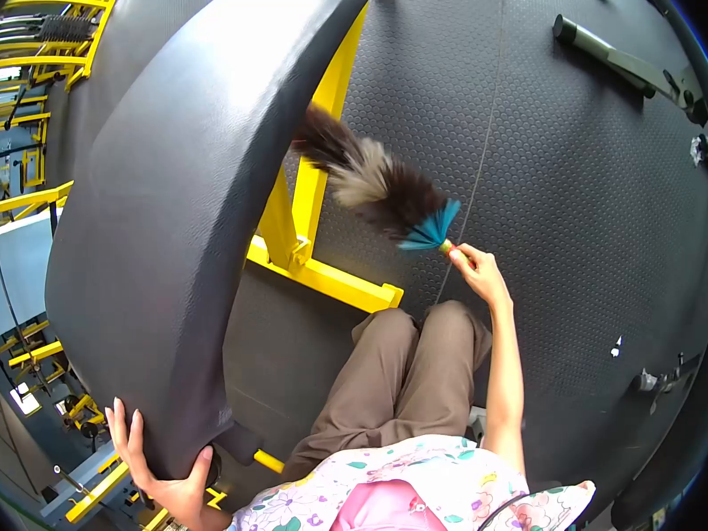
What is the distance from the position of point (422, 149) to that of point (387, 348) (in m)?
0.502

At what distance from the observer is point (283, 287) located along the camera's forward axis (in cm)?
81.2

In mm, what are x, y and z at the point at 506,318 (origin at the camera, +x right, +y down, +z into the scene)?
(236, 82, 370)

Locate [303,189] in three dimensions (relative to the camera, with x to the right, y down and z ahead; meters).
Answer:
(-0.128, -0.193, 0.669)

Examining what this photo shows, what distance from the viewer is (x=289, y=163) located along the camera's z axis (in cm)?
76.7

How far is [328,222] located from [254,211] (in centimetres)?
60.4

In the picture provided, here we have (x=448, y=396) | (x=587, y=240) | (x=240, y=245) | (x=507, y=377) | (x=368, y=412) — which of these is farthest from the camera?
(x=587, y=240)

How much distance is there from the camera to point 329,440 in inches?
16.97

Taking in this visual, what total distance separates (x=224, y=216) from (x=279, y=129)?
86 mm

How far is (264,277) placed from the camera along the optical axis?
83.1 cm

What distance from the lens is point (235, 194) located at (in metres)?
0.179

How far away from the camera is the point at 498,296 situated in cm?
37.5

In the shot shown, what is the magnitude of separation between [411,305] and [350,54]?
70.8cm

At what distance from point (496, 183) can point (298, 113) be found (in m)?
0.594

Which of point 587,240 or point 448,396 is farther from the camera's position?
point 587,240

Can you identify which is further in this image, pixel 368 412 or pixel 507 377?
pixel 368 412

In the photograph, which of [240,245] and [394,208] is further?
[394,208]

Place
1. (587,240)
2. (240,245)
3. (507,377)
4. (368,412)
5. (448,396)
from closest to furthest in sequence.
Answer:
1. (240,245)
2. (507,377)
3. (448,396)
4. (368,412)
5. (587,240)

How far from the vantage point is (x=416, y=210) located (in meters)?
0.376

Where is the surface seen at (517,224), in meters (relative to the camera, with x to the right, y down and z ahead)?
(0.440, -0.107, 0.634)

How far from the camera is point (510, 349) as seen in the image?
35.5cm

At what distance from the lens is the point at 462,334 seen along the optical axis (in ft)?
1.365

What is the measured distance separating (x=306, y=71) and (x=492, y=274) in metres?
0.368
